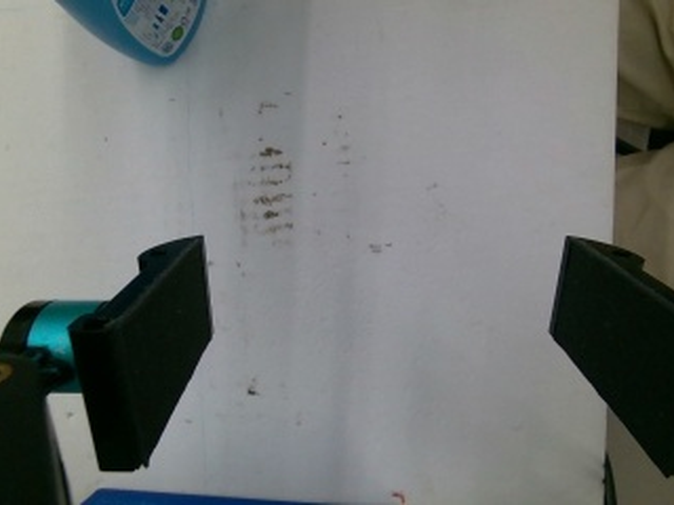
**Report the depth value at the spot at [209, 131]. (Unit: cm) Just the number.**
33.9

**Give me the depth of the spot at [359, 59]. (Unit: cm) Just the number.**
32.3

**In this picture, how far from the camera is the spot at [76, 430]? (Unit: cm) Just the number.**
37.1

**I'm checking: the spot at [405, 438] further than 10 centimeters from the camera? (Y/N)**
Y

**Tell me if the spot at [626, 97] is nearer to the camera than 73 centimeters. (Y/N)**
Y

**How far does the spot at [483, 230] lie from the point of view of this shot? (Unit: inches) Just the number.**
12.7

